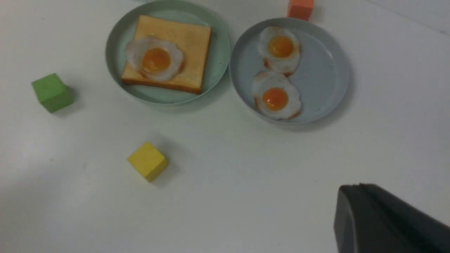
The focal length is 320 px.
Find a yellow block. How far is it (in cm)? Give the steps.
Pixel: (147, 160)
Edges: (137, 150), (160, 173)
Size in pixels = √((160 − 137)² + (173 − 150)²) = 33 px
Physical size ≈ 4.3 cm
Distance from the camera = focal length × physical size / size in pixels = 320 × 4.3 / 33 = 41.7 cm
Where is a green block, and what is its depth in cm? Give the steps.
Pixel: (53, 96)
Edges: (45, 77), (59, 109)
Size in pixels = √((59 − 45)² + (109 − 77)²) = 35 px
Physical size ≈ 4.7 cm
Distance from the camera = focal length × physical size / size in pixels = 320 × 4.7 / 35 = 43.0 cm
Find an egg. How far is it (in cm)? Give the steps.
Pixel: (155, 58)
Edges: (125, 50), (180, 66)
Size in pixels = √((180 − 125)² + (66 − 50)²) = 57 px
Physical size ≈ 8.5 cm
Distance from the camera = focal length × physical size / size in pixels = 320 × 8.5 / 57 = 47.7 cm
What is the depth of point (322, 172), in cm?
46.2
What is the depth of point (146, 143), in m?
0.419
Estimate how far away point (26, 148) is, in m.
0.439
